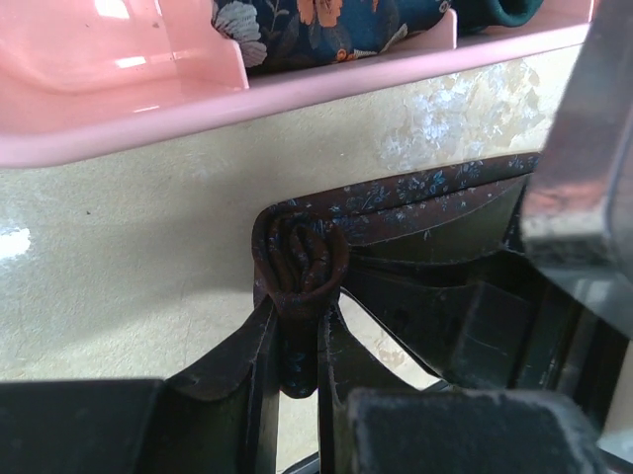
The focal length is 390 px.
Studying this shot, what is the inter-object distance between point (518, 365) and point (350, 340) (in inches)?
1.51

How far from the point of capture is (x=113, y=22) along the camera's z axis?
12.6cm

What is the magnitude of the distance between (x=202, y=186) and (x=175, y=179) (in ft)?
0.04

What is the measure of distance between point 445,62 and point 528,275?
5.5 centimetres

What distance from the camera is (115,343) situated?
16.6cm

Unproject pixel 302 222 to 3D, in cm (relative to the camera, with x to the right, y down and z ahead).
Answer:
(-0.9, -0.8, 17.1)

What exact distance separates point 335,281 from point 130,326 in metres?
0.10

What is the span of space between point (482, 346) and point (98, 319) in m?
0.15

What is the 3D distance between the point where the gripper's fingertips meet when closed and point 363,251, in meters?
0.03

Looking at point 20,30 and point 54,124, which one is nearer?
point 54,124

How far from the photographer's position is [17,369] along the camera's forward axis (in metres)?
0.15

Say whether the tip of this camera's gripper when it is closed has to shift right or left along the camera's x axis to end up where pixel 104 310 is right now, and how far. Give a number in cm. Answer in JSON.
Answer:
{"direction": "left", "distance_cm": 8.3}

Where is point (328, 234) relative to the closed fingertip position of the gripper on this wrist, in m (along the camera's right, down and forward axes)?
(0.011, -0.027, 0.012)

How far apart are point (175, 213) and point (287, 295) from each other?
2.75 inches

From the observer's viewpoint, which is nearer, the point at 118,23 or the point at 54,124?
the point at 54,124

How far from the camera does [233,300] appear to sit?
0.19 metres

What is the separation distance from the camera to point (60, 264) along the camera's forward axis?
14.5 cm

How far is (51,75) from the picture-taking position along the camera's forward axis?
0.12 m

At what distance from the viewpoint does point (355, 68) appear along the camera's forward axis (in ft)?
0.28

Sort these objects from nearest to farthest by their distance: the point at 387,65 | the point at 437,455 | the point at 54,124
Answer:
the point at 437,455 → the point at 54,124 → the point at 387,65

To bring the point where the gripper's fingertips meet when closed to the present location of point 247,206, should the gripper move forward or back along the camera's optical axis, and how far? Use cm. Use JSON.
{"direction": "forward", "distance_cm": 2.6}

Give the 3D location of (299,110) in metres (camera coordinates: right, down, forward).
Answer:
(-0.010, -0.058, 0.170)

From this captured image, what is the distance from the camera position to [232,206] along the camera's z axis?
17.1cm

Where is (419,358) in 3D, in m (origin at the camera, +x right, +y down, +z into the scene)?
(0.026, 0.032, 0.103)

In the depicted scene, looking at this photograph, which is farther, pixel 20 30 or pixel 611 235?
pixel 20 30

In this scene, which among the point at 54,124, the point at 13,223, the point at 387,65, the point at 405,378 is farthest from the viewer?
the point at 405,378

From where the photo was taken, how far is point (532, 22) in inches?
5.02
